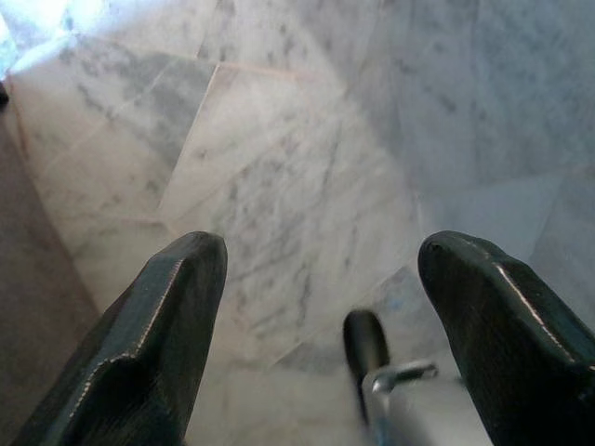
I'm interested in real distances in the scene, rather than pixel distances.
Straight-line distance, point (256, 310) to point (283, 118): 14 in.
The camera sees the marble floor near (307, 158) at a depth of 27 in.
Between point (429, 354) and the marble floor near (307, 158), the distance is 16 in.
Seen from the camera, point (310, 237) lies at a depth of 26 in.
Point (213, 420) and point (310, 237) are 14 in apart.
The depth at point (341, 307) is 26 in.
